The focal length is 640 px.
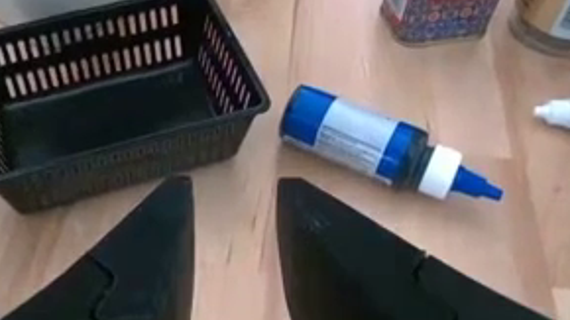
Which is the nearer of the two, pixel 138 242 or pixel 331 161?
pixel 138 242

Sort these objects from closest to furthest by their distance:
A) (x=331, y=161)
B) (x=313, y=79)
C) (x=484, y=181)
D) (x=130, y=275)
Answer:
(x=130, y=275)
(x=484, y=181)
(x=331, y=161)
(x=313, y=79)

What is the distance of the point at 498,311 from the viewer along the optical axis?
67 millimetres

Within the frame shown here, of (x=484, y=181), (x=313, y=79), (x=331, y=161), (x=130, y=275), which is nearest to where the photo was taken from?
(x=130, y=275)

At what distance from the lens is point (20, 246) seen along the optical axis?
328 millimetres

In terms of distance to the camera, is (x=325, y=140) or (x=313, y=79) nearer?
(x=325, y=140)

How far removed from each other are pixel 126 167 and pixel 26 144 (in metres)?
0.08

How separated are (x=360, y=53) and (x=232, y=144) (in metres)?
0.13

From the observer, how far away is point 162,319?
7.0 cm

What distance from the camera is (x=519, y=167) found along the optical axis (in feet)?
1.29

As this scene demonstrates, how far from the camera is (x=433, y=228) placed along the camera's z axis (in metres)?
0.36

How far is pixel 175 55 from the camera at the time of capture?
16.20 inches

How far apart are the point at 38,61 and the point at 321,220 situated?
0.33 metres

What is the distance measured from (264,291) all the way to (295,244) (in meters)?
0.24

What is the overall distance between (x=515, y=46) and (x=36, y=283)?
345 millimetres

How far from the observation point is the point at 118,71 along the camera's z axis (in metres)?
0.40

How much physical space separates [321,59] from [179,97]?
100 millimetres

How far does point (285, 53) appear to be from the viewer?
1.429 feet

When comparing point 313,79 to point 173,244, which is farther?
point 313,79

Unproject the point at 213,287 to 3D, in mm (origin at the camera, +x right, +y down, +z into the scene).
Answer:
(-37, 64, 327)

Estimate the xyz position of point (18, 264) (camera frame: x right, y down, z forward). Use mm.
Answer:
(-140, 55, 322)

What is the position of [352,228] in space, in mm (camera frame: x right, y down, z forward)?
(8, 9, 86)

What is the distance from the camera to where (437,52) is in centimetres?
44.6
